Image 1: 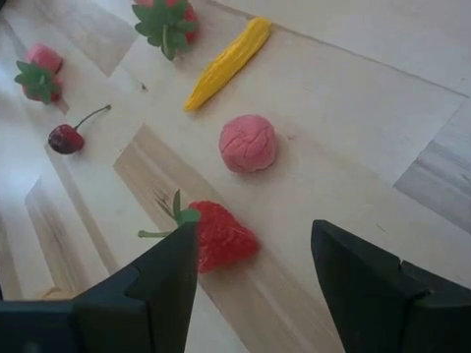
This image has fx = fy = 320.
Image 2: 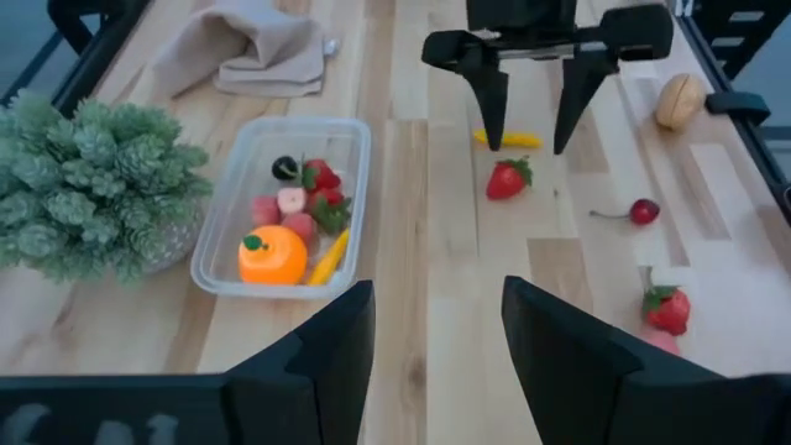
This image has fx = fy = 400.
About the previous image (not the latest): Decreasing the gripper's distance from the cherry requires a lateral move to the left.
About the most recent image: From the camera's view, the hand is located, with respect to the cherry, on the left.
